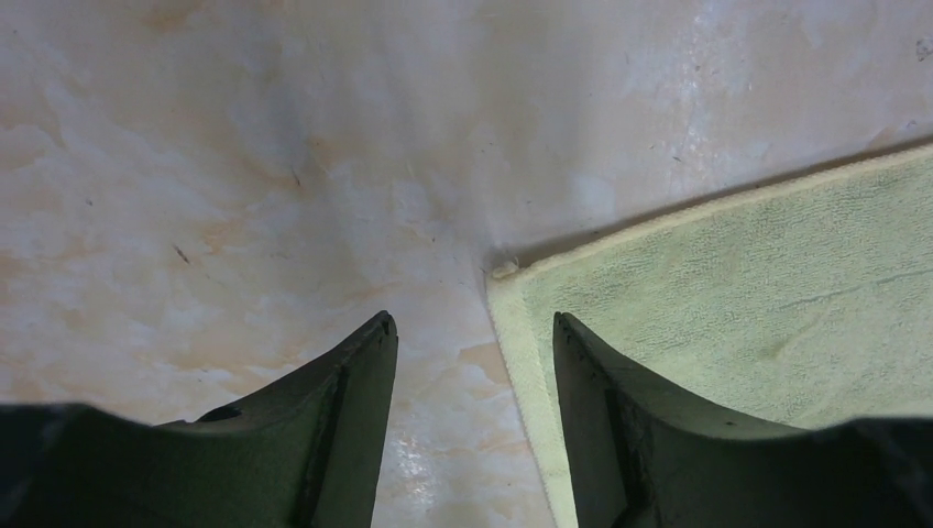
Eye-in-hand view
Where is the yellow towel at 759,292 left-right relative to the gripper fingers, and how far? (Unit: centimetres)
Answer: 11.5 to the right
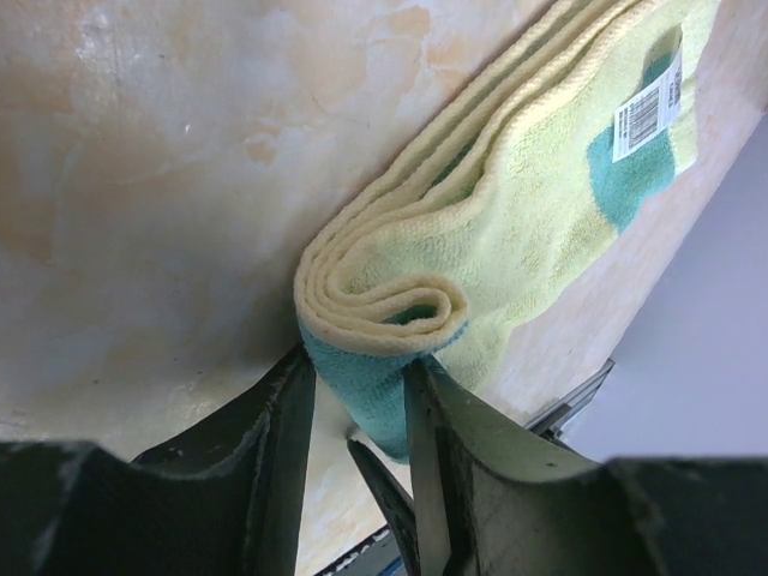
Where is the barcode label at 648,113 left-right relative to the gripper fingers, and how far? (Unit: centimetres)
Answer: 11.1 to the right
